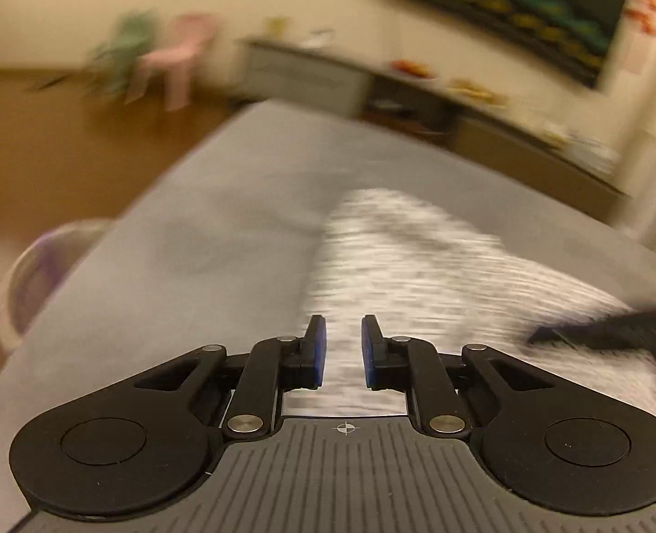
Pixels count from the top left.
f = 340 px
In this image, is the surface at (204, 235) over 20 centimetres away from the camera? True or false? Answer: true
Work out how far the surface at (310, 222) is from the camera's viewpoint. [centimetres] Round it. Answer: Looks like 36 centimetres.
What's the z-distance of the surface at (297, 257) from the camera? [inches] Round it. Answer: 12 inches.
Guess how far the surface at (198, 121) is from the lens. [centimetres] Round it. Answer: I'd say 156 centimetres.
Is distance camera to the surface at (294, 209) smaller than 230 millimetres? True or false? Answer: false
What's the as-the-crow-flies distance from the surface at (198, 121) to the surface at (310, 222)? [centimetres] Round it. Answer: The distance is about 153 centimetres.
